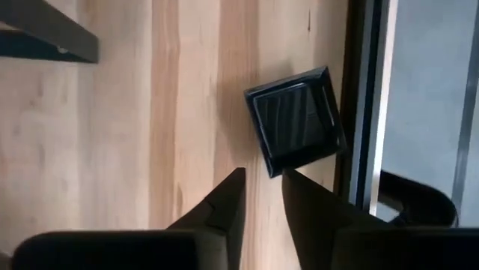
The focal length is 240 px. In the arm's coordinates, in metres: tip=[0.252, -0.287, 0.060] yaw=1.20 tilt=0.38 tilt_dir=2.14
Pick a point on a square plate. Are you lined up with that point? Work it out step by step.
Square plate: at (297, 121)
Spot straight below the gripper: (237, 156)
Error right in the picture ~ 0.044 m
Error up in the picture ~ 0.026 m
Picture right, in the arm's axes = (cos(yaw), sin(yaw)) = (cos(1.20), sin(1.20)) = (0.362, 0.932)
Picture up, in the arm's axes = (-sin(yaw), cos(yaw)) = (-0.932, 0.362)
Move = error right * picture right + error up * picture up = 0.044 * (0.362, 0.932) + 0.026 * (-0.932, 0.362) = (-0.008, 0.050) m
Target = tip + move = (0.252, -0.287) + (-0.008, 0.050) = (0.244, -0.237) m
Distance to move = sqrt((-0.008)**2 + 0.050**2) = 0.051 m
Lined up (within 0.02 m)? 0.051 >= 0.02, so no
